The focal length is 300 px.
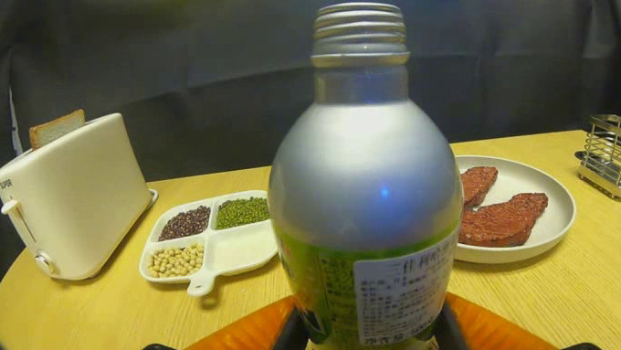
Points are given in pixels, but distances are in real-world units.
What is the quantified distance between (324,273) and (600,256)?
265 millimetres

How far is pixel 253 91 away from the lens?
1.689 ft

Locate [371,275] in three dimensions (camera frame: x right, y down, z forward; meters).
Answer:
(0.015, 0.031, 0.075)

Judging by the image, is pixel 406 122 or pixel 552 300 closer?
pixel 406 122

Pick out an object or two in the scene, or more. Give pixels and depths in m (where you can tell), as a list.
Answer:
- wire rack [615, 154]
- white plate [551, 224]: 0.212 m
- white toaster [72, 200]
- black cloth wall [99, 49]

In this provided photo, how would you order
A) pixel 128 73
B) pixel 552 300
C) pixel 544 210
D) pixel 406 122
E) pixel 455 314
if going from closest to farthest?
1. pixel 406 122
2. pixel 455 314
3. pixel 552 300
4. pixel 544 210
5. pixel 128 73

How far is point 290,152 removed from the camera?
3.24 inches

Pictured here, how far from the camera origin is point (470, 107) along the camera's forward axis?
1.804 feet

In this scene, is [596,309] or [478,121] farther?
[478,121]

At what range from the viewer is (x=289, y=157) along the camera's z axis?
0.082 m

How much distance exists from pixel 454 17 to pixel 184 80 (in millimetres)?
545

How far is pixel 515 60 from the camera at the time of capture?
20.02 inches

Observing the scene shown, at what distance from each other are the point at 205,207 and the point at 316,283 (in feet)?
0.970

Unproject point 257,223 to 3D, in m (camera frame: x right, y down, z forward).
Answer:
(-0.054, 0.055, 0.296)

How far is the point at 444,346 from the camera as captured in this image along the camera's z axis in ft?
0.305

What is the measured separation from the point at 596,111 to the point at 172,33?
108.3cm

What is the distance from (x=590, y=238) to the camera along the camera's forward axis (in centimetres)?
18.5

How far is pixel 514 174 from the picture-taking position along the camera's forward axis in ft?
0.993
